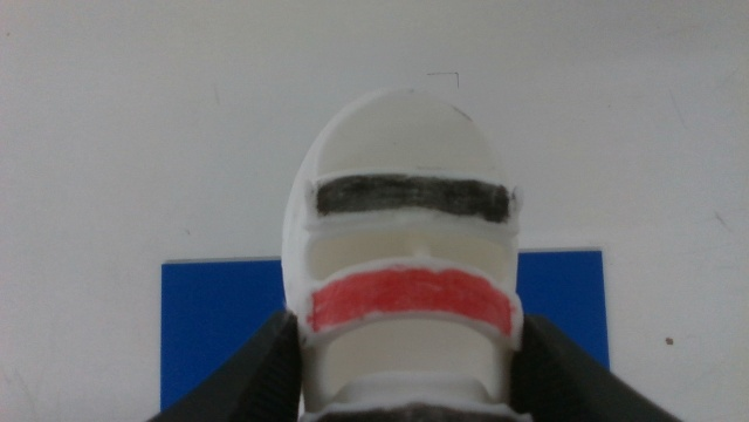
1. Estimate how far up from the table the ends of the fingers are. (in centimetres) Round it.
12 cm
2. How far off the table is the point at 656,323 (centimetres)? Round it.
0 cm
